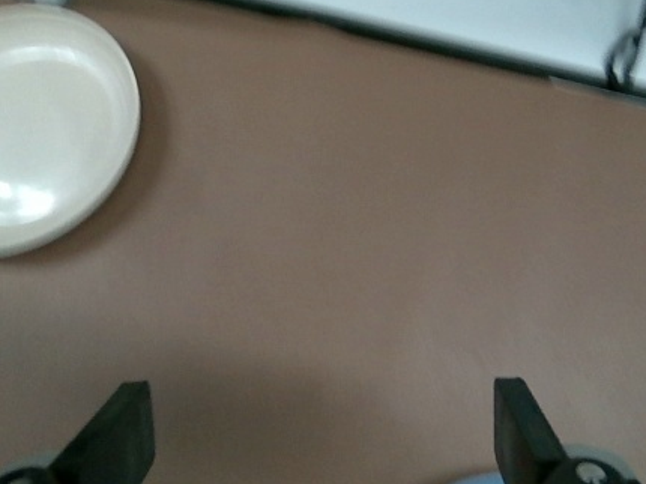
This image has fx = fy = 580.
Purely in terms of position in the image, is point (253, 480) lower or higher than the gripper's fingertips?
lower
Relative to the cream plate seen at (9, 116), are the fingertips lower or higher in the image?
lower
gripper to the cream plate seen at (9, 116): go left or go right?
left
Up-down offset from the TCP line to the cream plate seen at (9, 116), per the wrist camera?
up by 7.2 centimeters
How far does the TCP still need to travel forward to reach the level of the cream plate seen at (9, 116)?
30.1 centimeters
